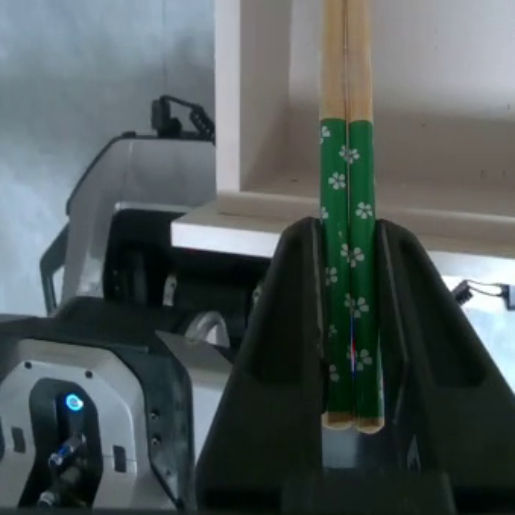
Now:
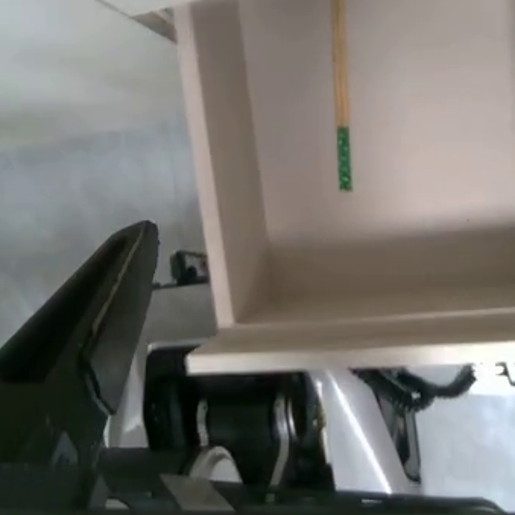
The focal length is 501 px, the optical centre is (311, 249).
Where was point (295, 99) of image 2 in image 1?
out of view
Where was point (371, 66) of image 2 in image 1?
out of view
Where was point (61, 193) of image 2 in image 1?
[19, 1]
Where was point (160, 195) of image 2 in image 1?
[145, 24]
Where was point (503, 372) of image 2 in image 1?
[501, 294]
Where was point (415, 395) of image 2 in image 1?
hidden
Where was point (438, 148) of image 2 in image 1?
out of view
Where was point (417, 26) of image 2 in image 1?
out of view
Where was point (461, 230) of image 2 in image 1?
out of view
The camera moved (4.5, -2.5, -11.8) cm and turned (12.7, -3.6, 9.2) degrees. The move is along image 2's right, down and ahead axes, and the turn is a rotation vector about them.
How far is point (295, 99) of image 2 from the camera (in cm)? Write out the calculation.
In image 1: out of view, so can't triangulate
Estimated depth ≈ 55.5 cm
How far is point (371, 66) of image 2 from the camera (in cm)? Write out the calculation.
In image 1: out of view, so can't triangulate
Estimated depth ≈ 53.3 cm
